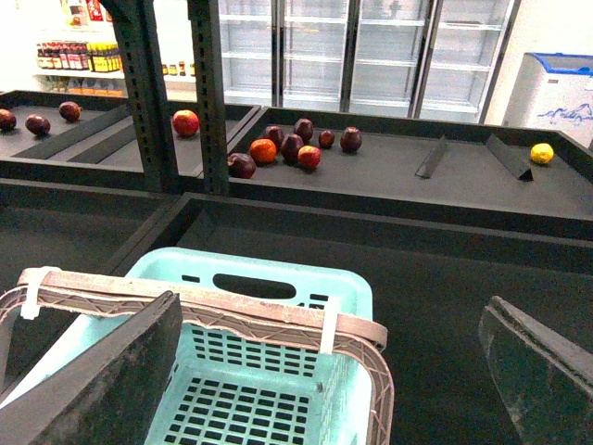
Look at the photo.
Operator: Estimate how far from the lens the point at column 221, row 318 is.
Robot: 24.1 cm
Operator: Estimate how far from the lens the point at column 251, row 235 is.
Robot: 84.9 cm
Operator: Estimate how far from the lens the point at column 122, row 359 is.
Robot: 7.4 cm
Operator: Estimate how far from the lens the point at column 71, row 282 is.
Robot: 25.5 cm
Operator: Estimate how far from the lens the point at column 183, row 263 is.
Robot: 45.5 cm
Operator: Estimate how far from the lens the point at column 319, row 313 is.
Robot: 23.4 cm
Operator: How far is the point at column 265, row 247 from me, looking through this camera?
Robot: 81.0 cm
